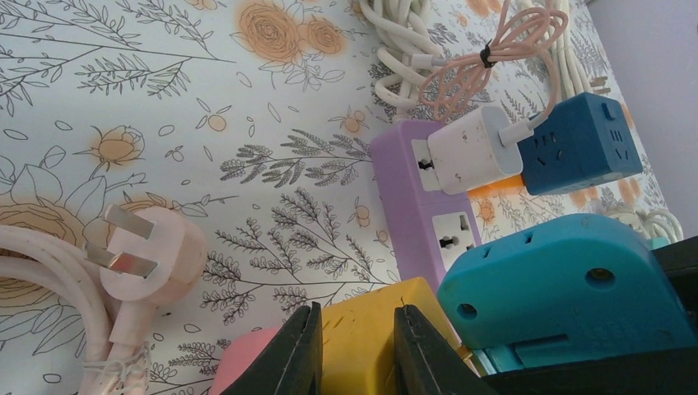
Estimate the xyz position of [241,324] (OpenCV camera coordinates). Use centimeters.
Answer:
(-5.1, 6.0, 16.7)

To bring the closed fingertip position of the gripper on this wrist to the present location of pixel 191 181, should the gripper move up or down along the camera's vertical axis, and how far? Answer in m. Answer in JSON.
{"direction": "up", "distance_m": 0.042}

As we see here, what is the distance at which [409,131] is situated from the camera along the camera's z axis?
22.3 cm

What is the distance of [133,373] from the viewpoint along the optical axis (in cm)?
12.5

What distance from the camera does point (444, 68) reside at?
223 millimetres

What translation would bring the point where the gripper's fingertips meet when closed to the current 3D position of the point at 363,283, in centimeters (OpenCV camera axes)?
(0.6, 1.7, 11.5)

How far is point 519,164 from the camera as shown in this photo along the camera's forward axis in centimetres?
20.3

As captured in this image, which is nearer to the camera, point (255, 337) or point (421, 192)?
point (255, 337)

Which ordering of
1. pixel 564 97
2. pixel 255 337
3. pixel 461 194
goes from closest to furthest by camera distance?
pixel 255 337
pixel 461 194
pixel 564 97

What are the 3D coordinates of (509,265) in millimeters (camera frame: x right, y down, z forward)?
(41, 18, 91)

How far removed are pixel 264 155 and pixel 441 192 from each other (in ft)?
0.360

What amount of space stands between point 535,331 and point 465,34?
342 mm

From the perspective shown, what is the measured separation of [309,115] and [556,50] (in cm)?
37.6

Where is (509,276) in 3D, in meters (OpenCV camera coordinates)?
(0.041, 0.021, 0.092)

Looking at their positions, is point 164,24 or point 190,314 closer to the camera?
point 190,314

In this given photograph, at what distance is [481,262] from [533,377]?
0.098 ft

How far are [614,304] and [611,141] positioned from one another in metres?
0.209

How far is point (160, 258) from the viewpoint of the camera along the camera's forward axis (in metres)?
0.129

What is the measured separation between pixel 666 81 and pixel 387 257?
66.1 cm

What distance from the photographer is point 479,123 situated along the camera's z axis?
0.198 metres

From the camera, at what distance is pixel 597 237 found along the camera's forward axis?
0.082 metres

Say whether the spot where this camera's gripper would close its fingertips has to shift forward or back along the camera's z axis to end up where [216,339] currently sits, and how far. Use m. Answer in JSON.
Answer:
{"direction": "forward", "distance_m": 0.064}

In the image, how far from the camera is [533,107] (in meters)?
0.400

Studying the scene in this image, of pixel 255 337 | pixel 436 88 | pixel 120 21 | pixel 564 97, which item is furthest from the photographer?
pixel 564 97

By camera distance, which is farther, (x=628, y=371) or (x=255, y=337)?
(x=255, y=337)

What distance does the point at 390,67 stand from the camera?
0.253m

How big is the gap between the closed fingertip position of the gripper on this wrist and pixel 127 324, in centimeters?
8.7
